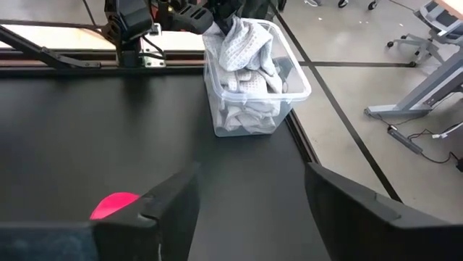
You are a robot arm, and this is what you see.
Tell the distance of the fingers tips to the grey towel at (246, 39).
1) 0.193 metres
2) 0.605 metres
3) 0.342 metres
3

